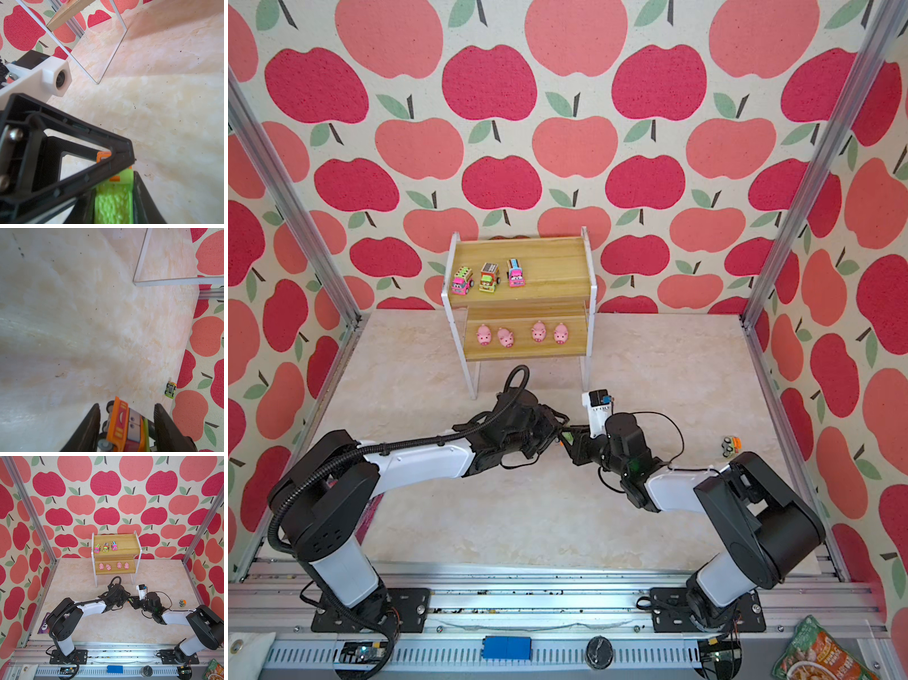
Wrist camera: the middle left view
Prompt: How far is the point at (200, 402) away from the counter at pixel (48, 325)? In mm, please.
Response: 625 mm

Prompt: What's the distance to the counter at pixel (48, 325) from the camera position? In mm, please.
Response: 128 mm

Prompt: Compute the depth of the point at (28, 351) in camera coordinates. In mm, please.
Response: 120 mm

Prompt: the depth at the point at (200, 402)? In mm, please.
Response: 491 mm

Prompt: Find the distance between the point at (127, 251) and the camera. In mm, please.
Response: 182 mm

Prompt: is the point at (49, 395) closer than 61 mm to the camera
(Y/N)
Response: N

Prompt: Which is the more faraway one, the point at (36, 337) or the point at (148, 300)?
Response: the point at (148, 300)

